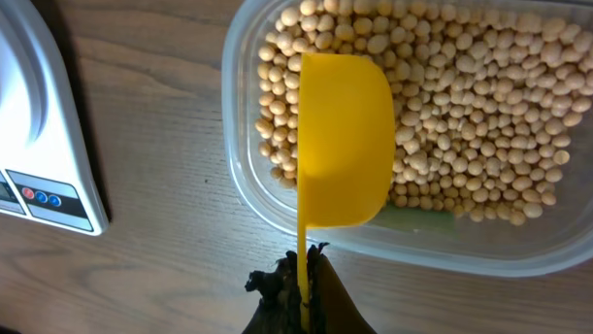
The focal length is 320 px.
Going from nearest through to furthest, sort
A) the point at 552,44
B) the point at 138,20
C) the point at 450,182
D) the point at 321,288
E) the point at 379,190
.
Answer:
the point at 321,288 → the point at 379,190 → the point at 552,44 → the point at 450,182 → the point at 138,20

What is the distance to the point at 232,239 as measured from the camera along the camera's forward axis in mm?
264

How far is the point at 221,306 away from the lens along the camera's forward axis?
30.8 centimetres

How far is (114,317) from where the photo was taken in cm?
36.3

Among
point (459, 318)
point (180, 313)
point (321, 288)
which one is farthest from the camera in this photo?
point (180, 313)

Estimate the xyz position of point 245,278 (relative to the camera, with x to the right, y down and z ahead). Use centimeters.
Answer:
(-4.6, 10.0, 28.3)

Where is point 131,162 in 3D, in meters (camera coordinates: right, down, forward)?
(-0.133, -0.004, 0.251)

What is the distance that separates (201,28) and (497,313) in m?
0.291

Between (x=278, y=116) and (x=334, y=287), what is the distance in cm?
9.2

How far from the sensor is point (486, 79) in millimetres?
140

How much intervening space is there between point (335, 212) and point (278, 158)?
0.063 metres

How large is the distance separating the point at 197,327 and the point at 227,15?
30.9 centimetres

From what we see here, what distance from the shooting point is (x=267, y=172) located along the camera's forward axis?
0.511ft

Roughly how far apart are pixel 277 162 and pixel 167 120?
0.373ft

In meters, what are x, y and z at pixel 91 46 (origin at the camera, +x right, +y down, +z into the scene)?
(-0.140, -0.083, 0.213)

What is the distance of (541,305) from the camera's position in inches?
8.90

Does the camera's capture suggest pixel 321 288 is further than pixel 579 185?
No

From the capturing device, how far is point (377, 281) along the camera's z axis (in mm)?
251

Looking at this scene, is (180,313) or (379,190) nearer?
(379,190)

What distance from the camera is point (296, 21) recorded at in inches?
4.98

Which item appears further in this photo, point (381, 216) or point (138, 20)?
point (138, 20)

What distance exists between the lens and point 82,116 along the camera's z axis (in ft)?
0.790

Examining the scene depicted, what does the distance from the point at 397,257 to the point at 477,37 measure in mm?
102
